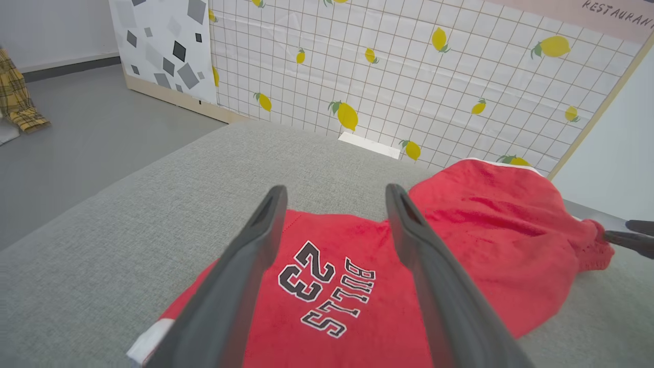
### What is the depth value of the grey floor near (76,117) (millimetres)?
~1008 millimetres

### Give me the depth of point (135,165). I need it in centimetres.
~82.9 centimetres

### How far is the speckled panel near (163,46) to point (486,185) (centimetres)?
~127.1 centimetres

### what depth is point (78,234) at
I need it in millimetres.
~214 millimetres

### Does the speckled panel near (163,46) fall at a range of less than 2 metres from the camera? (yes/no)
Yes

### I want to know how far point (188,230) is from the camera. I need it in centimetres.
~22.5 centimetres

